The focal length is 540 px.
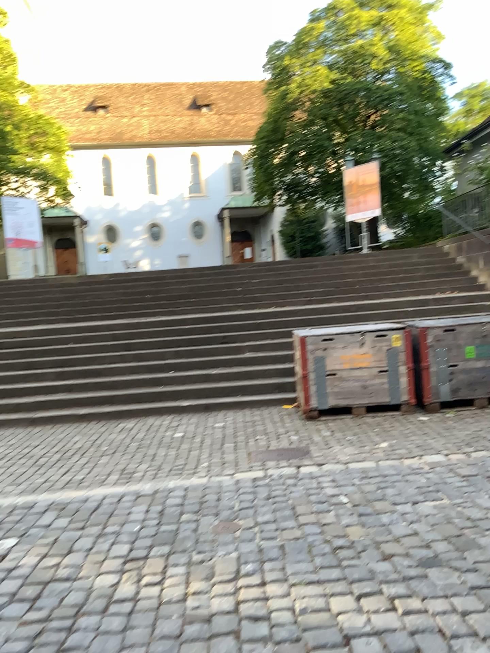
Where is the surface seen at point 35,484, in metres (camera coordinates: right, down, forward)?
(-1.76, 1.39, 4.58)

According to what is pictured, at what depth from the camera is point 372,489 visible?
3885 mm

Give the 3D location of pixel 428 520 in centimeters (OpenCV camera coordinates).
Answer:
(111, 121, 327)

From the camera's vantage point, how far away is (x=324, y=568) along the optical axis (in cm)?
278

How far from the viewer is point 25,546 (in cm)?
337

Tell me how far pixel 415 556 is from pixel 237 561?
0.94 m

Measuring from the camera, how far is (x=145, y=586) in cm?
274

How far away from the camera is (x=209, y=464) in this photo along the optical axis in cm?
489

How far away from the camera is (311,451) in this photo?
4980 mm

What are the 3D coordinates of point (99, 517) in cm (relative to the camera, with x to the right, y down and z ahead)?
(-101, 138, 378)

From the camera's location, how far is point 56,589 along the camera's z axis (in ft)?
9.18

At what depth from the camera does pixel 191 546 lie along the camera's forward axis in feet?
10.5

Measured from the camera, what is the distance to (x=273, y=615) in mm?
2355

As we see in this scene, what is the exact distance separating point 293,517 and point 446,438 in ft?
6.64
